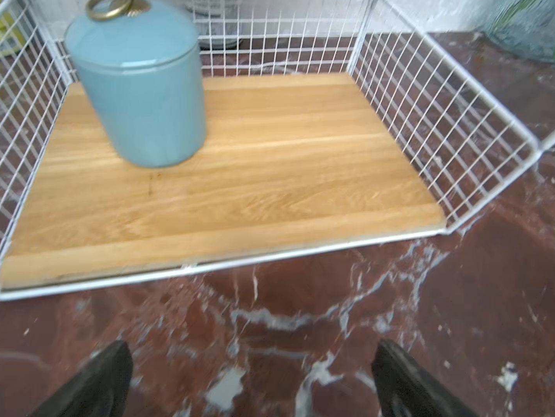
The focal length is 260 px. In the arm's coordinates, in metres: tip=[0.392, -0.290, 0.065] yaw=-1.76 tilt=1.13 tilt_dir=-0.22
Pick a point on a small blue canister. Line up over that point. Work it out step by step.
Small blue canister: at (132, 44)
Where the gripper would land: (243, 374)
Error right in the image: about -0.065 m
Error up in the image: about 0.125 m
Image right, in the arm's axes = (cos(yaw), sin(yaw)) = (cos(-1.76), sin(-1.76)) = (-0.188, -0.982)
Image up, in the arm's axes = (-sin(yaw), cos(yaw)) = (0.982, -0.188)
Move = error right * image right + error up * image up = -0.065 * (-0.188, -0.982) + 0.125 * (0.982, -0.188) = (0.135, 0.040) m
Target = tip + move = (0.392, -0.290) + (0.135, 0.040) = (0.527, -0.250) m
Distance to move = sqrt(0.135^2 + 0.040^2) = 0.141 m
Lined up before moving (within 0.02 m)? 0.141 >= 0.02, so no
